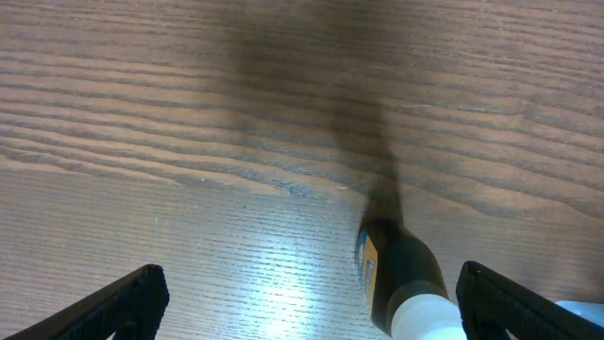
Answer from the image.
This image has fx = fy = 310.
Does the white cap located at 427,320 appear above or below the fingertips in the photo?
below

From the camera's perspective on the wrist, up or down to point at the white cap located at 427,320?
down

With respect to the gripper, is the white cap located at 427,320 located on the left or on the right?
right

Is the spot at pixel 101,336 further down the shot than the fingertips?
yes

